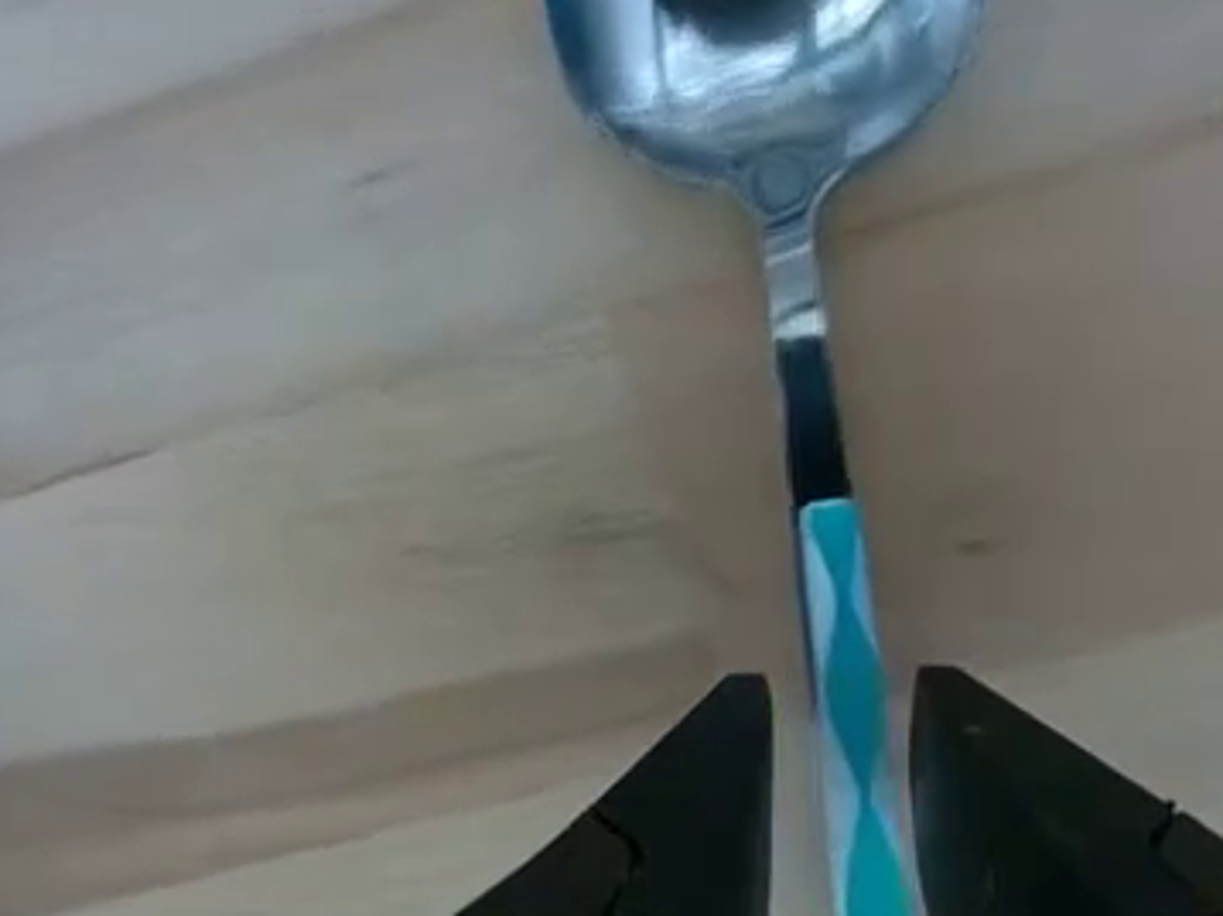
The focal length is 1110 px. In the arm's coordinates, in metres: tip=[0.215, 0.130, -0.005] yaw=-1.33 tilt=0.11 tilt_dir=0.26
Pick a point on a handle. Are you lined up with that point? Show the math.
Handle: pixel (845, 743)
Going straight down, the gripper lands at: (814, 702)
Offset right in the picture: about 0.003 m
Offset up in the picture: about -0.004 m
Picture right, in the arm's axes = (cos(yaw), sin(yaw)) = (cos(-1.33), sin(-1.33)) = (0.238, -0.971)
Picture up, in the arm's axes = (-sin(yaw), cos(yaw)) = (0.971, 0.238)
Move = offset right * picture right + offset up * picture up = 0.003 * (0.238, -0.971) + (-0.004) * (0.971, 0.238) = (-0.003, -0.004) m
New position = tip + move = (0.215, 0.130) + (-0.003, -0.004) = (0.212, 0.126) m
Distance to move = sqrt((-0.003)^2 + (-0.004)^2) = 0.005 m
Lined up (within 0.02 m)? 0.005 < 0.02, so yes
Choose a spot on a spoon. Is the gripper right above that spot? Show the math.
Spoon: pixel (770, 42)
Going straight down, the gripper lands at: (814, 702)
Offset right in the picture: about -0.005 m
Offset up in the picture: about 0.063 m
Picture right, in the arm's axes = (cos(yaw), sin(yaw)) = (cos(-1.33), sin(-1.33)) = (0.238, -0.971)
Picture up, in the arm's axes = (-sin(yaw), cos(yaw)) = (0.971, 0.238)
Move = offset right * picture right + offset up * picture up = -0.005 * (0.238, -0.971) + 0.063 * (0.971, 0.238) = (0.060, 0.020) m
New position = tip + move = (0.215, 0.130) + (0.060, 0.020) = (0.275, 0.150) m
Distance to move = sqrt(0.060^2 + 0.020^2) = 0.063 m
Lined up (within 0.02 m)? 0.063 >= 0.02, so no
